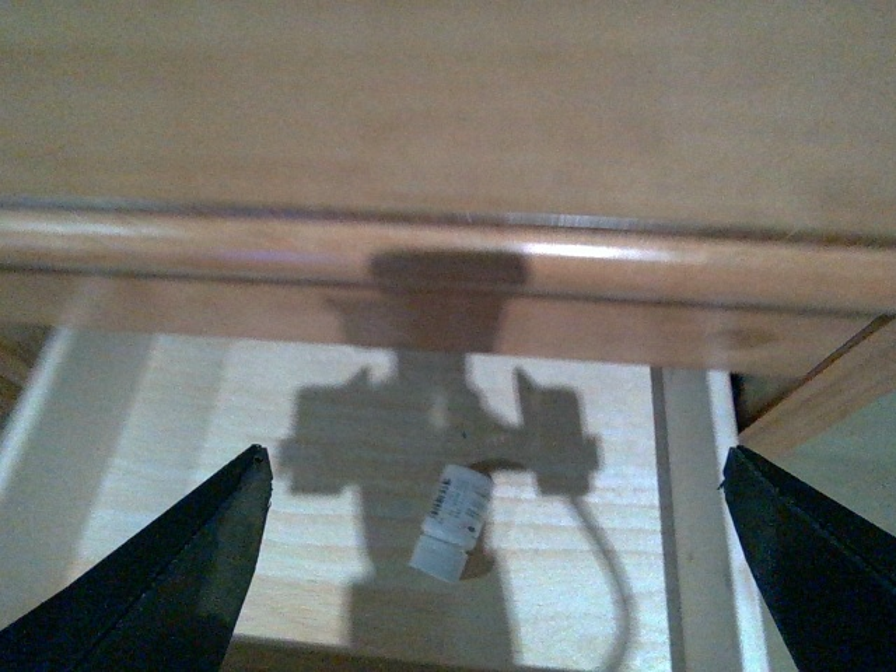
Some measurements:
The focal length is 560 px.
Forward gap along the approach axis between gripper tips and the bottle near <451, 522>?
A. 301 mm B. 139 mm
B

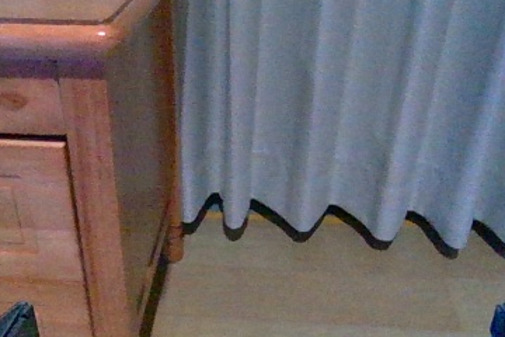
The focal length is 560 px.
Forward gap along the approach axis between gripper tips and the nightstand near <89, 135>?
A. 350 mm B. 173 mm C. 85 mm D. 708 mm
A

